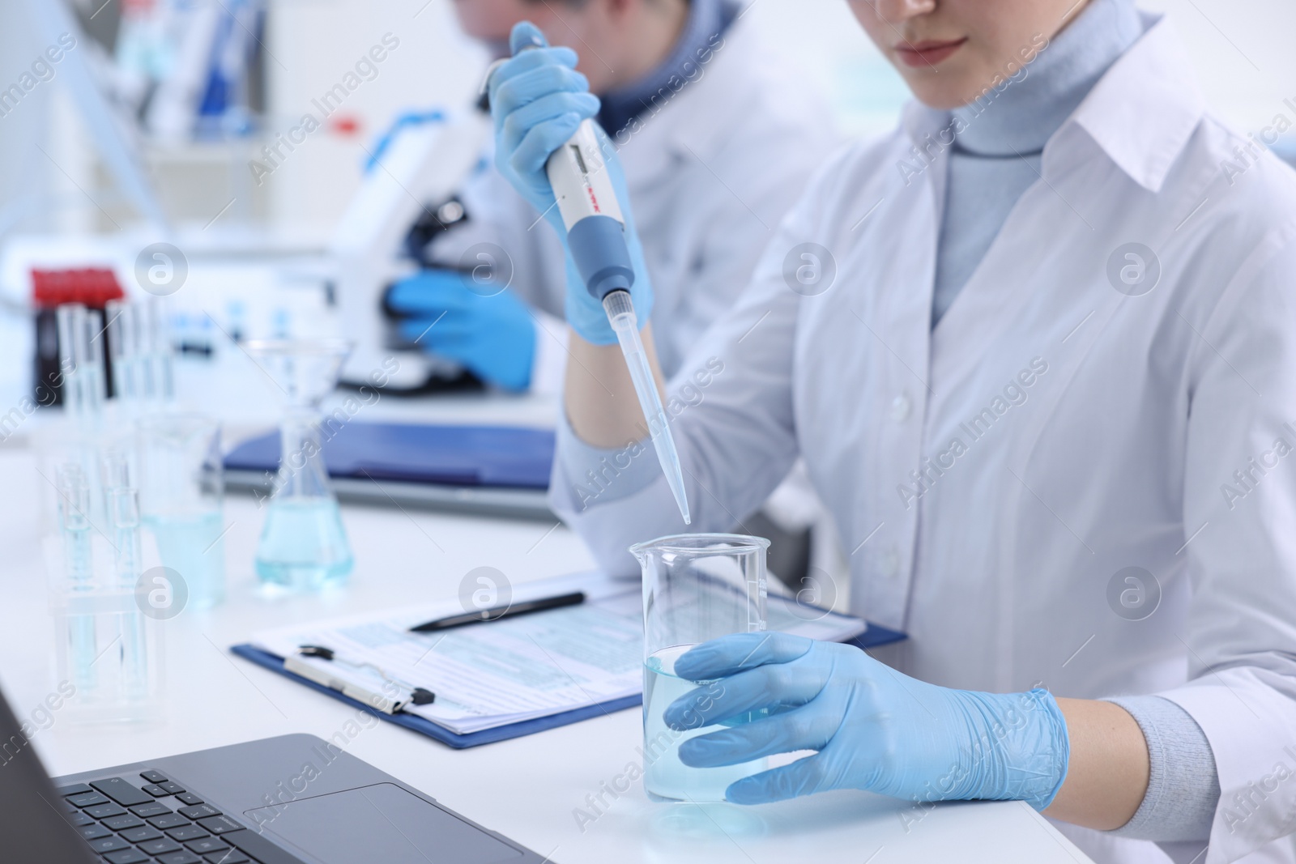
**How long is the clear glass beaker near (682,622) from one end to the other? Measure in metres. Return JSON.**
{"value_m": 0.114}

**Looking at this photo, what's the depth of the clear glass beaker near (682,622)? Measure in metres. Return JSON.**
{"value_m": 0.824}

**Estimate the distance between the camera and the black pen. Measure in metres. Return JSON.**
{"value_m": 1.043}

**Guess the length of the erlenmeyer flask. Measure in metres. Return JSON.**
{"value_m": 0.145}

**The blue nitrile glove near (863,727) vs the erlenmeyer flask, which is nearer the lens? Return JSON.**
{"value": "blue nitrile glove"}

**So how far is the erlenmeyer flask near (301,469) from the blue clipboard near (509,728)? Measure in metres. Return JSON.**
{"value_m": 0.291}

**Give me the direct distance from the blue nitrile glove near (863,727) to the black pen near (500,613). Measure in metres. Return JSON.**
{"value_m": 0.301}

